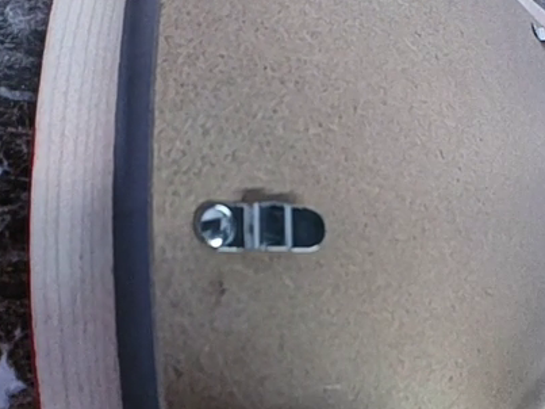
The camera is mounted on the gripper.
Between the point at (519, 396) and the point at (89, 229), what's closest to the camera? point at (89, 229)
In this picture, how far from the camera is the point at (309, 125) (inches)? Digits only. 4.3
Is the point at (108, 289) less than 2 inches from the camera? No
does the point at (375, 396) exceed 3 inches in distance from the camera Yes
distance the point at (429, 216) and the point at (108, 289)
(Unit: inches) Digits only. 3.5
